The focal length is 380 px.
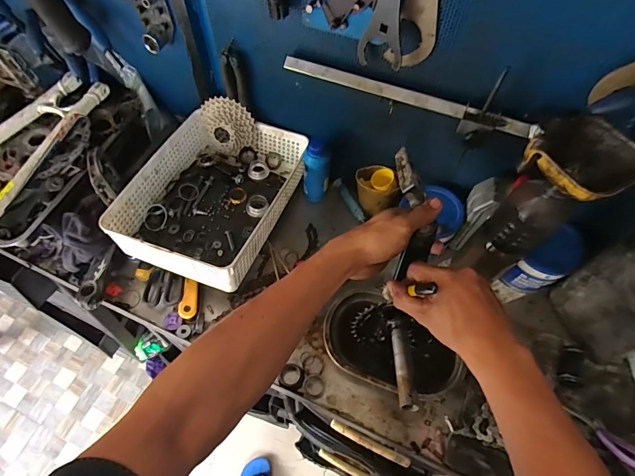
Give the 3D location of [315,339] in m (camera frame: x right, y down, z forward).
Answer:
(-0.006, 0.170, 0.626)

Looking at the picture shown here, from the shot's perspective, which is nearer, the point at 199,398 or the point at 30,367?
the point at 199,398

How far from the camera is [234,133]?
0.73 meters

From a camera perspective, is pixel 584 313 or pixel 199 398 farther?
pixel 584 313

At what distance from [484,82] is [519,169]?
0.462ft

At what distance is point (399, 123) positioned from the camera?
2.118 ft

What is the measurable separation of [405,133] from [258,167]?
285 mm

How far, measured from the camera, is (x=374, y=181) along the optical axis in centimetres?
69.6

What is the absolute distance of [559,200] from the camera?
48.7cm

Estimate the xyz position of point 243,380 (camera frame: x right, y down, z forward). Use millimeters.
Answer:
(-67, 127, 329)

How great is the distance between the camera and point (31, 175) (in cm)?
64.0

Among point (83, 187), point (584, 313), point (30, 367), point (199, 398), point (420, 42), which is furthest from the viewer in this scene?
point (30, 367)

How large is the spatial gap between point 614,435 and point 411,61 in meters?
0.59

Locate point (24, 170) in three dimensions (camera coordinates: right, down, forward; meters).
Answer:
(-0.512, -0.119, 0.634)

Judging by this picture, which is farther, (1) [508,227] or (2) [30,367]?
(2) [30,367]

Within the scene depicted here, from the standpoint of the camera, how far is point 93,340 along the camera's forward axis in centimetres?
117.8

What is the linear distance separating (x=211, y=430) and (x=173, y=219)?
45.7cm

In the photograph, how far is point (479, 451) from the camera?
538 mm

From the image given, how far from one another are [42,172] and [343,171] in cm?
55.2

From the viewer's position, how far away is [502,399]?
1.183 feet

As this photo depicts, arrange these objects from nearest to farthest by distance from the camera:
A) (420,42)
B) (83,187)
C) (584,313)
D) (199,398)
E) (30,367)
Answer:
(199,398)
(420,42)
(584,313)
(83,187)
(30,367)

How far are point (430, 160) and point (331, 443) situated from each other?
606 millimetres

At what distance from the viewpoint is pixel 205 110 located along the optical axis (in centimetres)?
72.2
